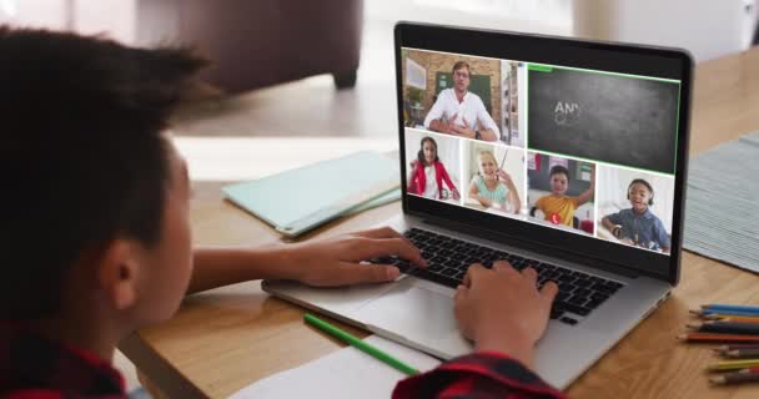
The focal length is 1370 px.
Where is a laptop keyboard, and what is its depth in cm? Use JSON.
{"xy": [468, 253], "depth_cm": 150.8}
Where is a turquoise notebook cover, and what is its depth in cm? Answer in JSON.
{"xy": [320, 191], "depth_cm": 172.7}
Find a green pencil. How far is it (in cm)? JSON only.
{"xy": [360, 344], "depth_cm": 134.6}
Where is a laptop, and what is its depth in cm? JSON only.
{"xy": [544, 191], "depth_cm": 149.2}
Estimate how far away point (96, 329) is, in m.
1.172
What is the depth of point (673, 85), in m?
1.358
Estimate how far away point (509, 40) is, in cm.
147.5
